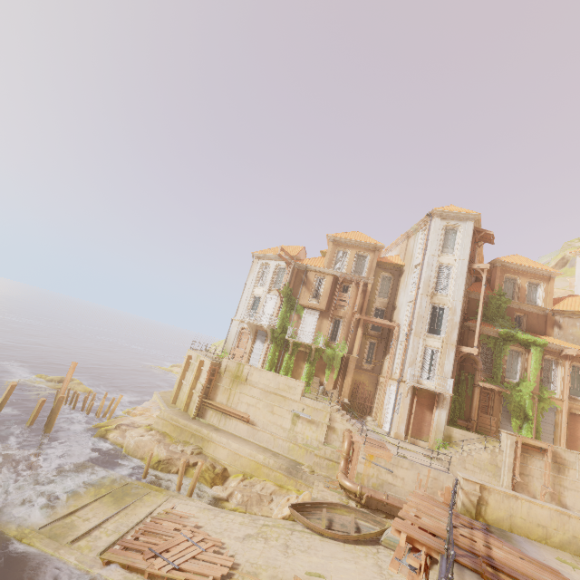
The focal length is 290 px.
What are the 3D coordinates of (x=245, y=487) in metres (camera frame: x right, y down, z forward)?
(-3.10, 13.63, 20.05)

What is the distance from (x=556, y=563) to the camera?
8.20m

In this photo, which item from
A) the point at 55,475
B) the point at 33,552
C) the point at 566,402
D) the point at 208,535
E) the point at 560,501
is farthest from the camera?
the point at 566,402

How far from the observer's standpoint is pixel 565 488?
18734 millimetres

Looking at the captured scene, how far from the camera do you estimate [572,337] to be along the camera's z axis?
26.7 m

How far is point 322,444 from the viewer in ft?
72.4

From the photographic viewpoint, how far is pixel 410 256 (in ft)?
101

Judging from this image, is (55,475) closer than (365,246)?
Yes

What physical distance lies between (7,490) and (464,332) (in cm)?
3366

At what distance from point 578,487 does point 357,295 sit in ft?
67.5

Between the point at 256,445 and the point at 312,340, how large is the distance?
1123 centimetres

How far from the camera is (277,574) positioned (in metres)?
12.4

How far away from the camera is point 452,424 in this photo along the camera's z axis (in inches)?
933

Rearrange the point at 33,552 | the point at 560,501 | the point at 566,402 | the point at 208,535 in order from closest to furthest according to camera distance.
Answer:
the point at 33,552 < the point at 208,535 < the point at 560,501 < the point at 566,402

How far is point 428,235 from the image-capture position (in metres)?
27.4

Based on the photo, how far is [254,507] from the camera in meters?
18.5

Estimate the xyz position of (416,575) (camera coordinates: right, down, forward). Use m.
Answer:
(3.03, 6.83, 6.95)

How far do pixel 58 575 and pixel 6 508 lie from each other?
4.92 m

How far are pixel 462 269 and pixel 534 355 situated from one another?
960cm

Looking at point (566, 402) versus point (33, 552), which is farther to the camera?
point (566, 402)

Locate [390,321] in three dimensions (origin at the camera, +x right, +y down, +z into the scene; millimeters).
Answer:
(10689, 3337, 30953)

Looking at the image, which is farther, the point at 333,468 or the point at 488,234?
the point at 488,234

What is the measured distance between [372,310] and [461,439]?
13.9 metres
